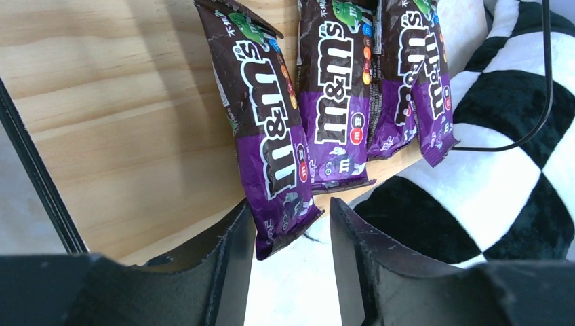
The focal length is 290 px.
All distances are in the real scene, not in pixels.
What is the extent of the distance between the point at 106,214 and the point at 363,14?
0.589ft

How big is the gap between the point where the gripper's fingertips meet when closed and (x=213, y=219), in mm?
44

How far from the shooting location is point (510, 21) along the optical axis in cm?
62.1

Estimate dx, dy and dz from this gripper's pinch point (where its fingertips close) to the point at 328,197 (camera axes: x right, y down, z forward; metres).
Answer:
(0.024, 0.004, 0.048)

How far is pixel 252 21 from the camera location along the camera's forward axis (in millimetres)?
138

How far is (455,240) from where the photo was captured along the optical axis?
37.0cm

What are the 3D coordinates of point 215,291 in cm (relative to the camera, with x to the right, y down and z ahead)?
(-2.0, 3.4, 7.6)

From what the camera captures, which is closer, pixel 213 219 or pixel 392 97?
pixel 213 219

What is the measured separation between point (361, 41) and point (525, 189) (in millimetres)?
357

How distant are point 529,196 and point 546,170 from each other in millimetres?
57

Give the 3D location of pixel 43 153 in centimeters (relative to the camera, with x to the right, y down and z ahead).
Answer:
(-10.0, -0.4, 11.6)

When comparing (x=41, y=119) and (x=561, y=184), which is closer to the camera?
(x=41, y=119)

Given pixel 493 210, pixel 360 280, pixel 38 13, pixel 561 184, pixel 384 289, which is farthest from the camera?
pixel 561 184

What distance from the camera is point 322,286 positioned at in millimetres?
426

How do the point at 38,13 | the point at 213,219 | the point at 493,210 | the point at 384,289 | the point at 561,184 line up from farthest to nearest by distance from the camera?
the point at 561,184 > the point at 493,210 > the point at 213,219 > the point at 38,13 > the point at 384,289

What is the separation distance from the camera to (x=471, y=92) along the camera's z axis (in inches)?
19.06

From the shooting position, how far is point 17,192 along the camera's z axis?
0.771ft

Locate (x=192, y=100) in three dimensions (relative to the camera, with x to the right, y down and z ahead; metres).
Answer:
(-0.050, -0.031, 0.146)

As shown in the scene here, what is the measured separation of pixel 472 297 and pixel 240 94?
0.107 metres

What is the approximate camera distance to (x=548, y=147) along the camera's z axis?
41.7cm

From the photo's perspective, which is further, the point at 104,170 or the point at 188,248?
the point at 104,170

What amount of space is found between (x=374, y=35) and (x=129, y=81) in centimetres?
14.4

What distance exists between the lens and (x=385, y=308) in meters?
0.065

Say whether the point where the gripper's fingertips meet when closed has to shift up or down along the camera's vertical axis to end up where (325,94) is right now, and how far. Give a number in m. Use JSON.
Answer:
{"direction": "up", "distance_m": 0.060}

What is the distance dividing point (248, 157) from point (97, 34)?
0.083 metres

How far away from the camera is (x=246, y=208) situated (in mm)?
127

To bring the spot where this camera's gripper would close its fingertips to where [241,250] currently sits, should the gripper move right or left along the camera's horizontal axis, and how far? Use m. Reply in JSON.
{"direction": "left", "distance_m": 0.020}
